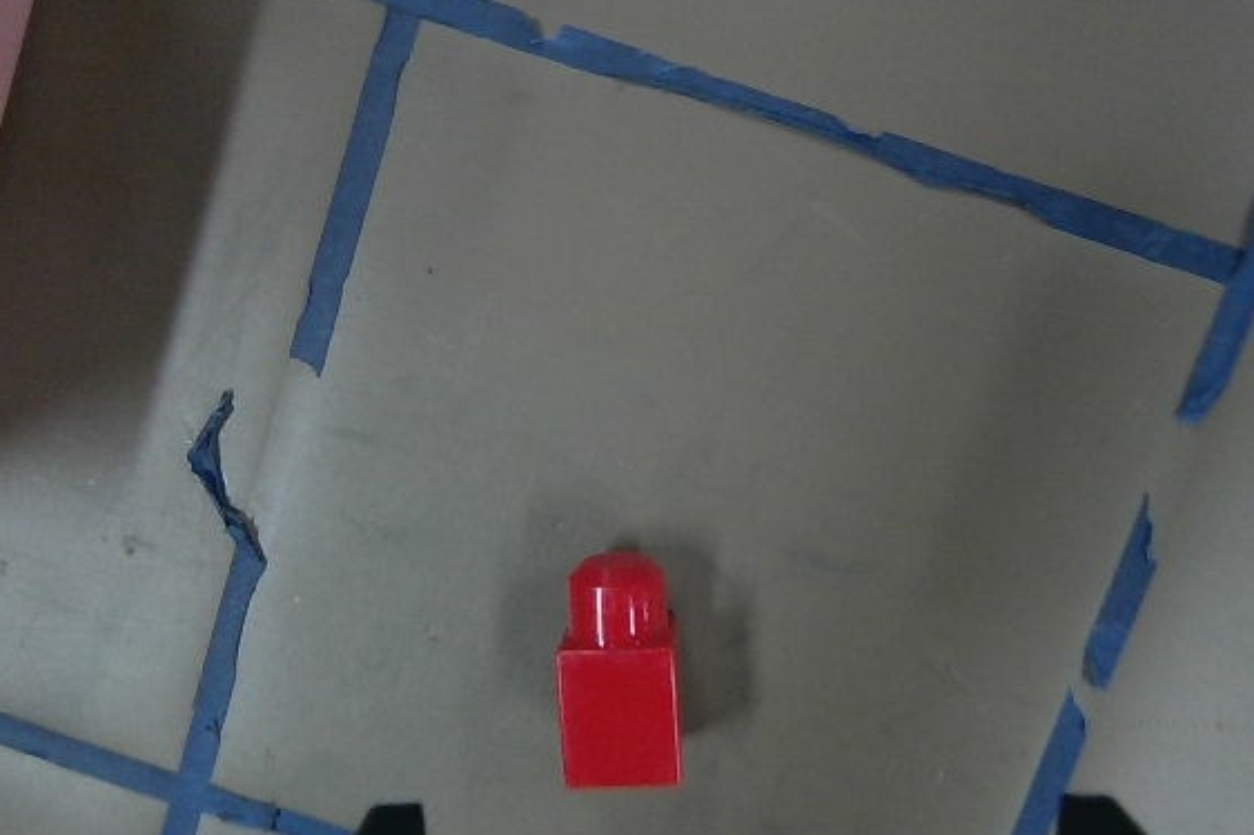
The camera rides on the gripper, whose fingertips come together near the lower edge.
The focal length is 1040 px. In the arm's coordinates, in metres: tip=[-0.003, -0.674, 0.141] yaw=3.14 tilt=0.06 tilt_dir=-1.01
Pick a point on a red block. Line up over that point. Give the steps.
Red block: at (618, 680)
Going straight down, the gripper lands at: (717, 625)
Gap right in the image: about -0.026 m
Gap up in the image: about -0.007 m
Image right, in the arm's axes = (cos(yaw), sin(yaw)) = (cos(3.14), sin(3.14)) = (-1.000, 0.002)
Image up, in the arm's axes = (-sin(yaw), cos(yaw)) = (-0.002, -1.000)
Move = gap right * image right + gap up * image up = -0.026 * (-1.000, 0.002) + (-0.007) * (-0.002, -1.000) = (0.026, 0.007) m
Goal = tip + move = (-0.003, -0.674) + (0.026, 0.007) = (0.023, -0.667) m
Length of the move = sqrt(0.026^2 + 0.007^2) = 0.027 m
Already lined up (within 0.02 m)? 0.027 >= 0.02, so no
